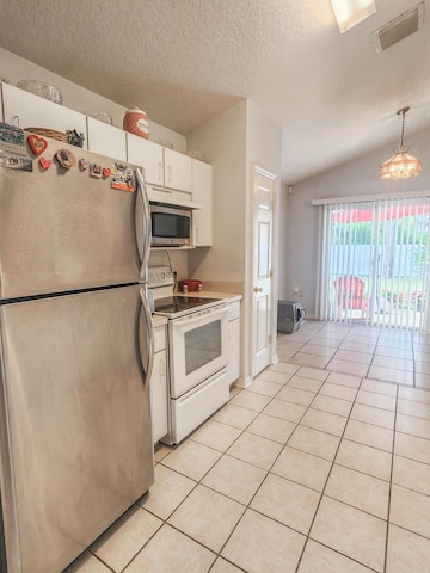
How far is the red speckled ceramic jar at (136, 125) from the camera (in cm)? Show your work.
Edges: (136, 107), (136, 135)
Actual size ~ 18.9 cm
Size in pixels = 135 - 107 = 28 px
Focal length ~ 290 px
Depth = focal length * actual size / size in pixels = 290 * 18.9 / 28 = 195.8 cm
